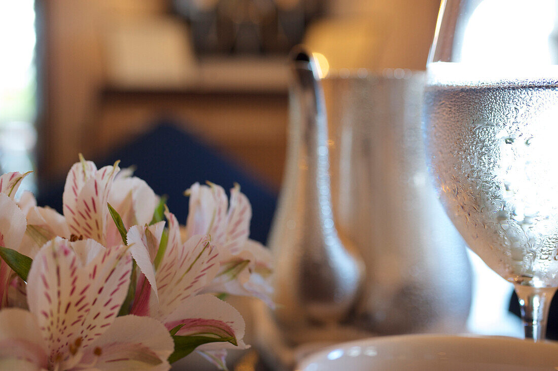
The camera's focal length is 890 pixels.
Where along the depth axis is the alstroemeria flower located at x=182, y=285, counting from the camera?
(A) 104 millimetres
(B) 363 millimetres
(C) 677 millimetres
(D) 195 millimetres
(B)
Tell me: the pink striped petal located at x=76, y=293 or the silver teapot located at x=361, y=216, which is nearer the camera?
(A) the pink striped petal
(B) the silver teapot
(A)
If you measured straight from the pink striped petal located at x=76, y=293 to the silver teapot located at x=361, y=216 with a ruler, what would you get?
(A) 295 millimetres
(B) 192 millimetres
(A)
